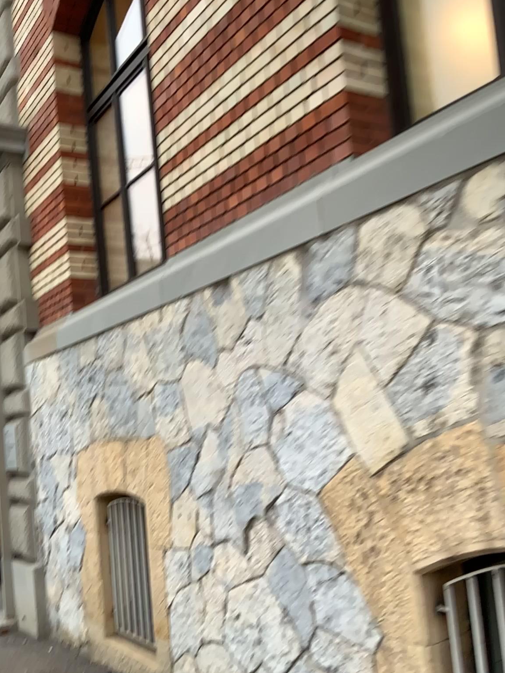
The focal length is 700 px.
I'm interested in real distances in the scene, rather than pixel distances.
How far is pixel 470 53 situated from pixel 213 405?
2033 mm

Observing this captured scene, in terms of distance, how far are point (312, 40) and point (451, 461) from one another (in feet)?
6.38

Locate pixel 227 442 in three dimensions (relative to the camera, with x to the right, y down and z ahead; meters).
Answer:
(-0.13, 0.54, 3.57)

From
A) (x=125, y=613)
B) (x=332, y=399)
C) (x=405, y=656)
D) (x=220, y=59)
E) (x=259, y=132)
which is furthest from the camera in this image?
(x=125, y=613)

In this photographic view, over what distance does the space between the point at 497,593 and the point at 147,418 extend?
2.59 m

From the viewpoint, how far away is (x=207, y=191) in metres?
3.92

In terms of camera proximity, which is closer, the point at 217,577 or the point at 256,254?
the point at 256,254

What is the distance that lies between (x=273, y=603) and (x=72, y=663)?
92.2 inches

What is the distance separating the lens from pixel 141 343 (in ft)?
14.6

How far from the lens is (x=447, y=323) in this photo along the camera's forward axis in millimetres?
2354

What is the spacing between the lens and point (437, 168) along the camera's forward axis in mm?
2379

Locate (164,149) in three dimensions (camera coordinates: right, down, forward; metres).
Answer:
(-0.55, -1.17, 4.42)

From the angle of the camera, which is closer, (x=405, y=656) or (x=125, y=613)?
(x=405, y=656)

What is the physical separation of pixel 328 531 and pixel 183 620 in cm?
159

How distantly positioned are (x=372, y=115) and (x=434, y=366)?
116 cm

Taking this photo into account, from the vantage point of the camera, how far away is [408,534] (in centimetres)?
250

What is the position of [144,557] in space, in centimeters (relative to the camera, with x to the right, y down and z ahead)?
(-72, 147, 463)

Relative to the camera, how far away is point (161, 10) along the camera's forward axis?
14.7 ft

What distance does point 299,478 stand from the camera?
304 centimetres

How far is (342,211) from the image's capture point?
9.21 ft

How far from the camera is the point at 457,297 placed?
232 centimetres

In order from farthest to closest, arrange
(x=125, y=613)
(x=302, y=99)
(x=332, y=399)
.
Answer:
(x=125, y=613) → (x=302, y=99) → (x=332, y=399)

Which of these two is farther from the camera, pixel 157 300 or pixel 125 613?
pixel 125 613
